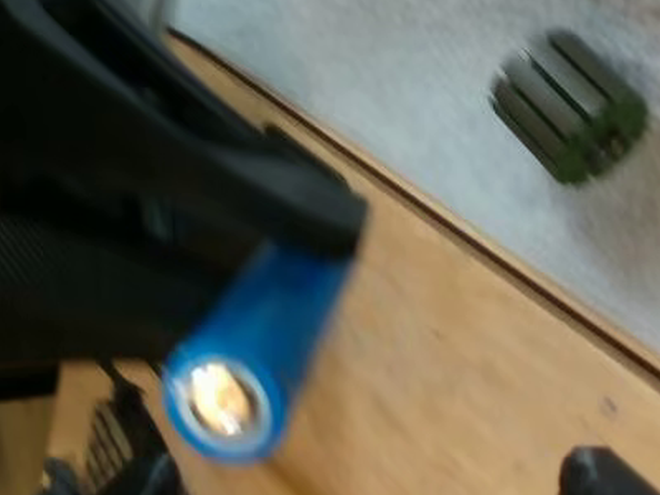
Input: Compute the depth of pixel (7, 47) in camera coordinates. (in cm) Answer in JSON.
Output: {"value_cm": 16.0}
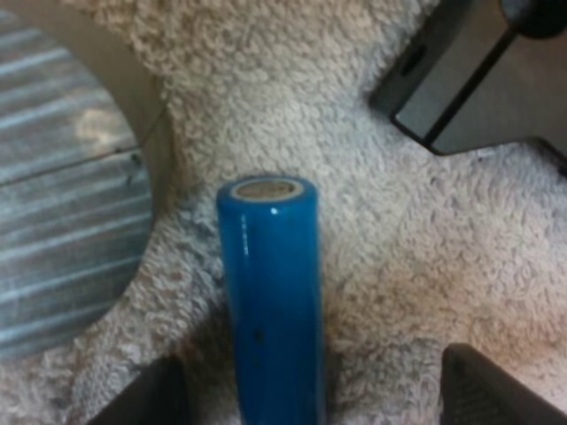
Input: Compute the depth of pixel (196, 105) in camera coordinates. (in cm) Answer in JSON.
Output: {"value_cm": 9.6}
